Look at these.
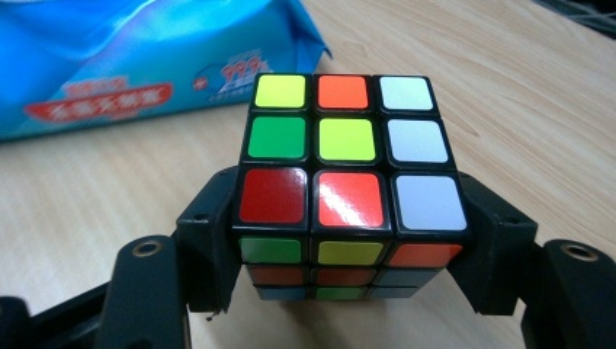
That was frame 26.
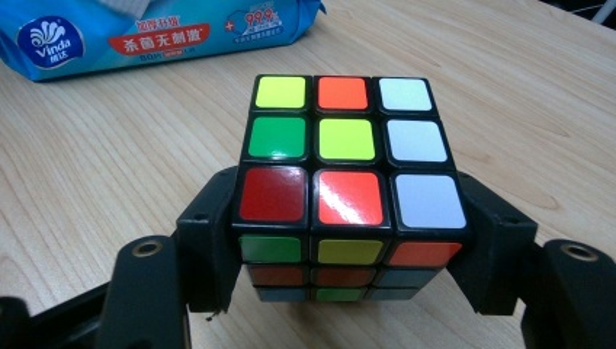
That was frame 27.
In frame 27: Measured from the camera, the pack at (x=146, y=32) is 7.6 in away.
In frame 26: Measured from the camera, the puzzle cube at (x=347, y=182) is 2.7 in away.
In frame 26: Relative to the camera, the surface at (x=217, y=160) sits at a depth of 6.4 in.
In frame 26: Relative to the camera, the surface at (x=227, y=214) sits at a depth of 2.6 in.
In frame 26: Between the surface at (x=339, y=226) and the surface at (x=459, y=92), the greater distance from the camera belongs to the surface at (x=459, y=92).
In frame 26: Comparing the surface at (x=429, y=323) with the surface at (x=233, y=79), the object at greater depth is the surface at (x=233, y=79).
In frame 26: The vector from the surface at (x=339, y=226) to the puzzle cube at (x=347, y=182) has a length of 0.4 in.
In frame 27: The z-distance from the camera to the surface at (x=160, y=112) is 7.7 in.
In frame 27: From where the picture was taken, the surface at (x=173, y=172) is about 6.6 in away.
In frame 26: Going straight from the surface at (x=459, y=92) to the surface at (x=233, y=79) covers 5.8 in.
